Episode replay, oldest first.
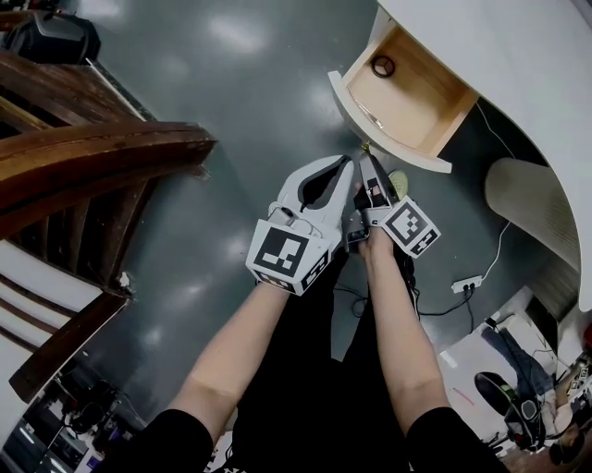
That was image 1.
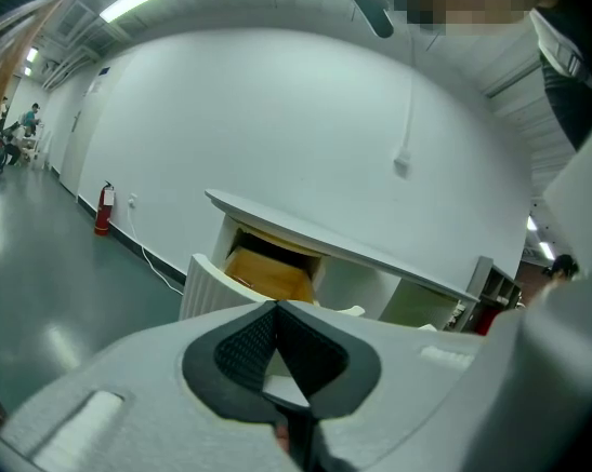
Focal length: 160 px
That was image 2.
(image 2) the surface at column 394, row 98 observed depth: 74.7 centimeters
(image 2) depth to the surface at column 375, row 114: 77.5 centimeters
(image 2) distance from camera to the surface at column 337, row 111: 78.1 centimeters
